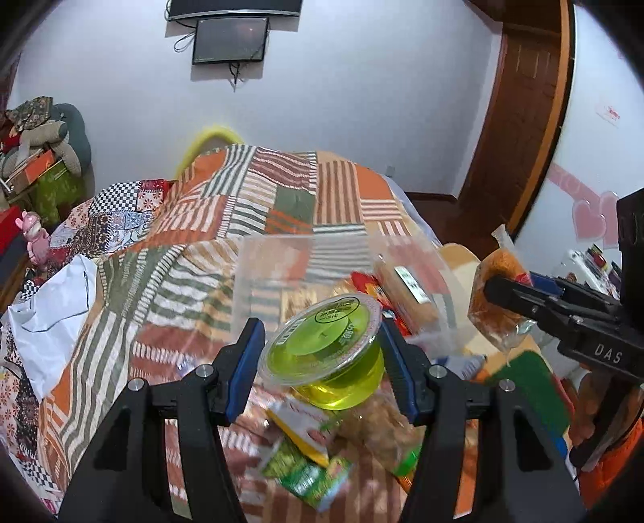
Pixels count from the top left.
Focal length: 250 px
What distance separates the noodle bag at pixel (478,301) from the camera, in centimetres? 14 centimetres
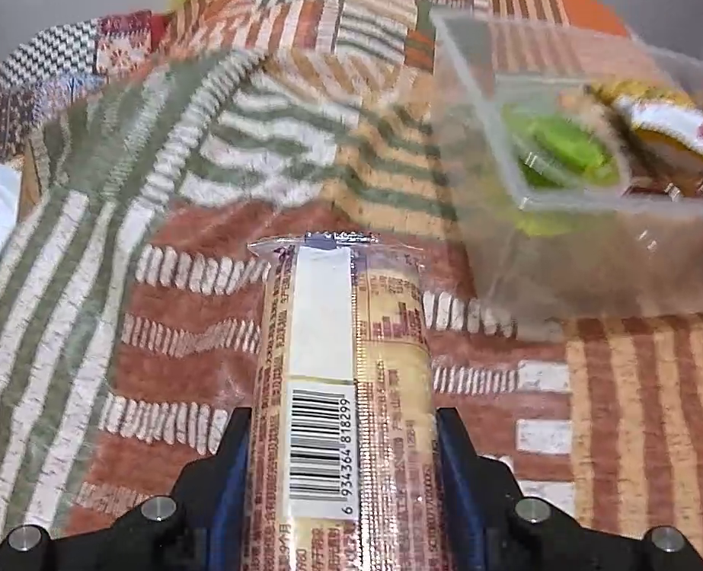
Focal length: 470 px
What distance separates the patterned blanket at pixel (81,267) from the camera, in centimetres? 20 centimetres
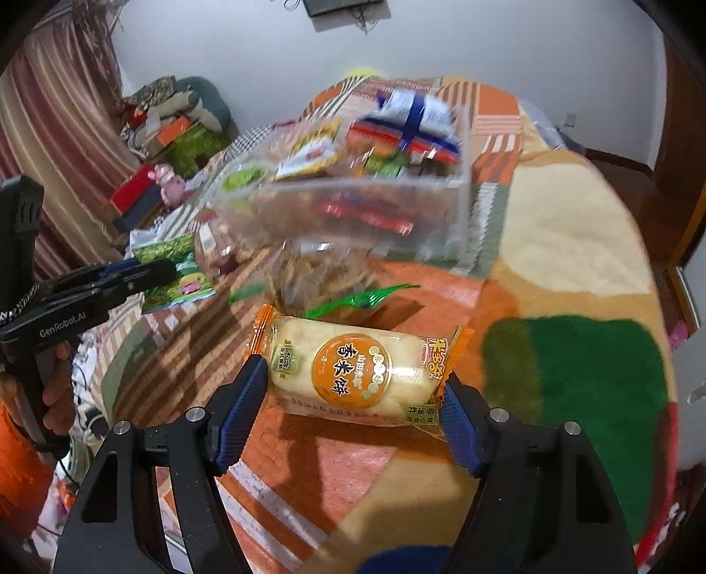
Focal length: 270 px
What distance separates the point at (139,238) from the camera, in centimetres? 66 centimetres
